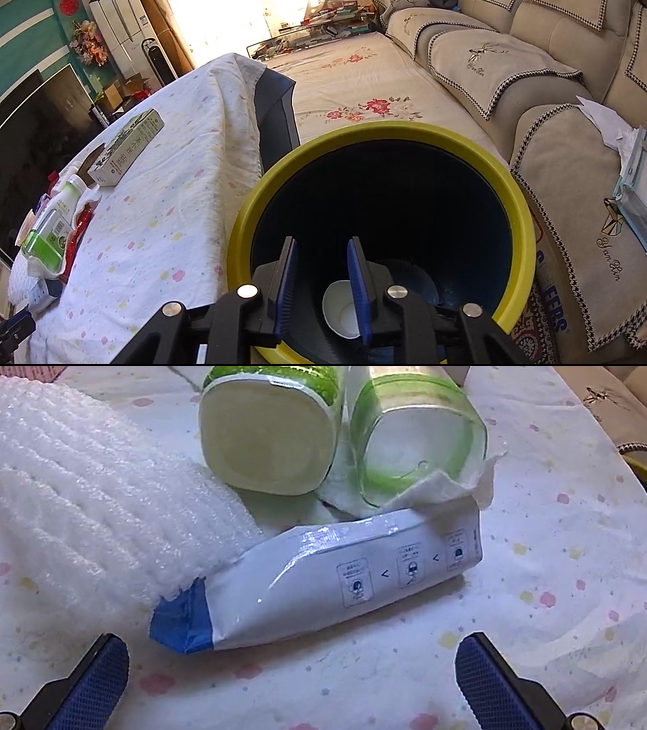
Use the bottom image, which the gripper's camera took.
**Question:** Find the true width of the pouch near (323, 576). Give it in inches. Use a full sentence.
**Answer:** The pouch near (323, 576) is roughly 1.3 inches across.

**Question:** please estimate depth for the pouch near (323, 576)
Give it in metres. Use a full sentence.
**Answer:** The pouch near (323, 576) appears at a camera distance of 0.124 metres.

